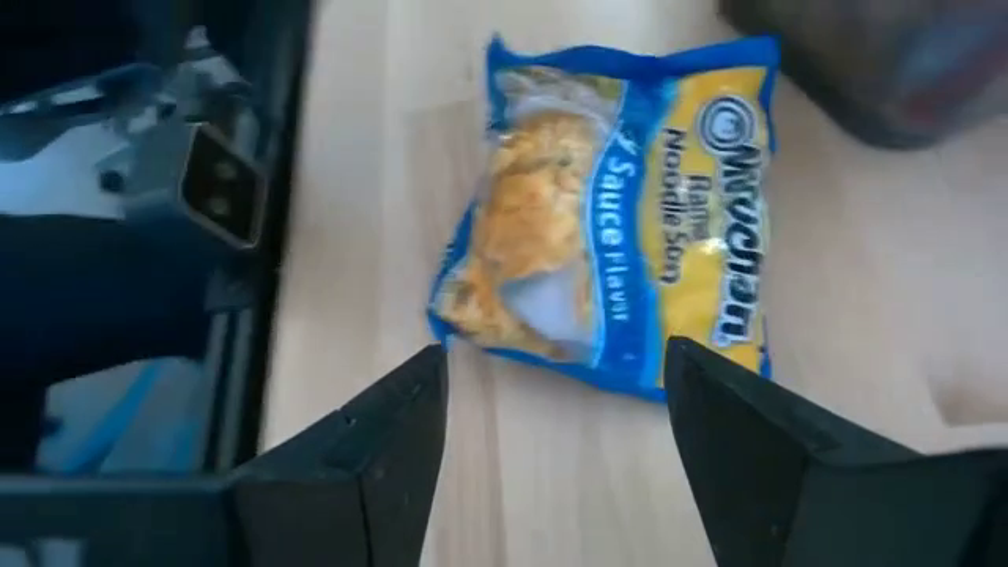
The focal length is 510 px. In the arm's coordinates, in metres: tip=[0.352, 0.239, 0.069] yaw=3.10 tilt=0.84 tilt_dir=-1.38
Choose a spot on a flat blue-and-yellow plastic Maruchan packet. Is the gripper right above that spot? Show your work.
Flat blue-and-yellow plastic Maruchan packet: pixel (605, 205)
Spot straight below the gripper: (587, 427)
Error right in the picture ≈ 0.014 m
Error up in the picture ≈ 0.058 m
Picture right, in the arm's axes = (cos(yaw), sin(yaw)) = (cos(3.10), sin(3.10)) = (-0.999, 0.042)
Picture up, in the arm's axes = (-sin(yaw), cos(yaw)) = (-0.042, -0.999)
Move = error right × picture right + error up × picture up = 0.014 × (-0.999, 0.042) + 0.058 × (-0.042, -0.999) = (-0.016, -0.057) m
Target = tip + move = (0.352, 0.239) + (-0.016, -0.057) = (0.336, 0.182) m
Distance to move = √((-0.016)² + (-0.057)²) = 0.059 m
Lined up (within 0.02 m)? 0.059 ≥ 0.02, so no
